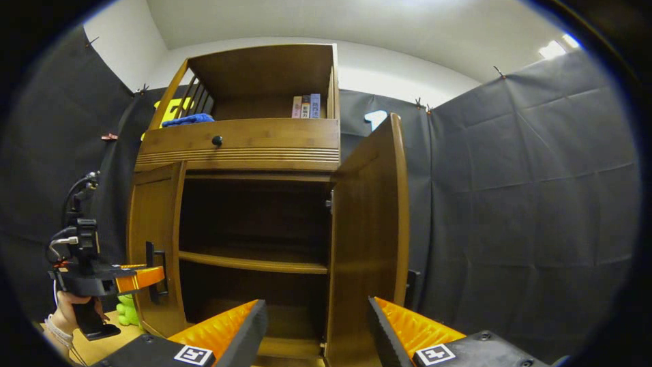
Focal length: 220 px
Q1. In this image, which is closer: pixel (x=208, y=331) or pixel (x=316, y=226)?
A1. Pixel (x=208, y=331), by the look of it.

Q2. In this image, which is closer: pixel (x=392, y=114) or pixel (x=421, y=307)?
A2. Pixel (x=392, y=114), by the look of it.

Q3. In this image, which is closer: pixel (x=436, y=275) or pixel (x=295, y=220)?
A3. Pixel (x=295, y=220), by the look of it.

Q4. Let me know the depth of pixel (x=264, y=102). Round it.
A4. Its depth is about 0.97 m.

